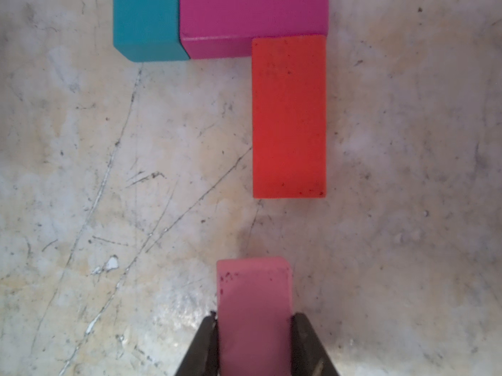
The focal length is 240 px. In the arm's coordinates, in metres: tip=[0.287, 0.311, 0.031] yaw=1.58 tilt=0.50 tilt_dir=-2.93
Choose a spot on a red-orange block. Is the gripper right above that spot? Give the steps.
Red-orange block: at (289, 115)
Spot straight below the gripper: (253, 336)
Error right in the picture: about 0.015 m
Error up in the picture: about 0.082 m
Picture right, in the arm's axes = (cos(yaw), sin(yaw)) = (cos(1.58), sin(1.58)) = (-0.009, 1.000)
Picture up, in the arm's axes = (-sin(yaw), cos(yaw)) = (-1.000, -0.009)
Move = error right * picture right + error up * picture up = 0.015 * (-0.009, 1.000) + 0.082 * (-1.000, -0.009) = (-0.082, 0.014) m
Target = tip + move = (0.287, 0.311) + (-0.082, 0.014) = (0.205, 0.325) m
Distance to move = sqrt((-0.082)^2 + 0.014^2) = 0.083 m
Lined up (within 0.02 m)? 0.083 >= 0.02, so no
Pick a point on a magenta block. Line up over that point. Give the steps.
Magenta block: at (252, 13)
Spot straight below the gripper: (253, 336)
Error right in the picture: about -0.001 m
Error up in the picture: about 0.121 m
Picture right, in the arm's axes = (cos(yaw), sin(yaw)) = (cos(1.58), sin(1.58)) = (-0.009, 1.000)
Picture up, in the arm's axes = (-sin(yaw), cos(yaw)) = (-1.000, -0.009)
Move = error right * picture right + error up * picture up = -0.001 * (-0.009, 1.000) + 0.121 * (-1.000, -0.009) = (-0.121, -0.002) m
Target = tip + move = (0.287, 0.311) + (-0.121, -0.002) = (0.166, 0.309) m
Distance to move = sqrt((-0.121)^2 + (-0.002)^2) = 0.121 m
Lined up before moving (within 0.02 m)? 0.121 >= 0.02, so no
